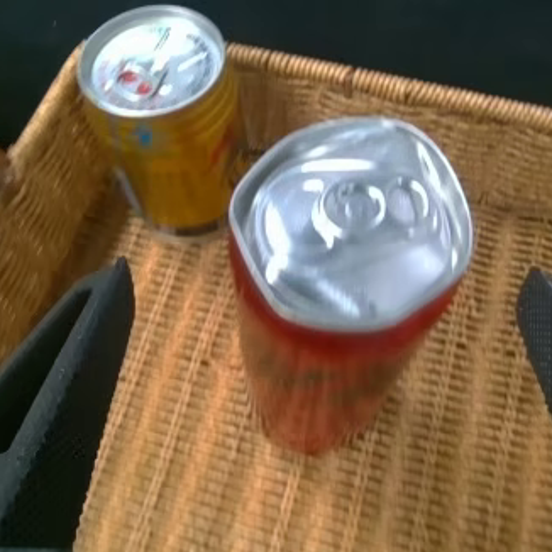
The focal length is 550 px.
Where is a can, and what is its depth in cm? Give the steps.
Location: (158, 82)
Opposite edges: (105, 143), (238, 98)
Apparent span = sqrt((238 - 105)^2 + (143 - 98)^2) = 140 px
Actual span: about 5.9 cm
Distance from the camera = focal length * actual span / apparent span = 550 * 5.9 / 140 = 23.2 cm
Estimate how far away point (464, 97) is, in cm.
25.2
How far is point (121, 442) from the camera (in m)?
0.25
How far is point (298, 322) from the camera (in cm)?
11.3
